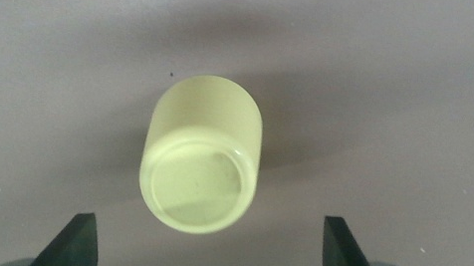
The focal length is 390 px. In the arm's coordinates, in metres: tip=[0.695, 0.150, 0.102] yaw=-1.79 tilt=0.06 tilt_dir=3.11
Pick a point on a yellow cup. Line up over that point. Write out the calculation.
Yellow cup: pixel (202, 147)
Where the gripper would land: (216, 200)
Error right in the image ≈ -0.006 m
Error up in the image ≈ 0.027 m
Image right, in the arm's axes = (cos(yaw), sin(yaw)) = (cos(-1.79), sin(-1.79)) = (-0.217, -0.976)
Image up, in the arm's axes = (-sin(yaw), cos(yaw)) = (0.976, -0.217)
Move = error right · image right + error up · image up = -0.006 · (-0.217, -0.976) + 0.027 · (0.976, -0.217) = (0.028, 0.000) m
Goal = tip + move = (0.695, 0.150) + (0.028, 0.000) = (0.723, 0.150) m
Distance to move = √(0.028² + 0.000²) = 0.028 m
Already lined up (within 0.02 m)? 0.028 ≥ 0.02, so no
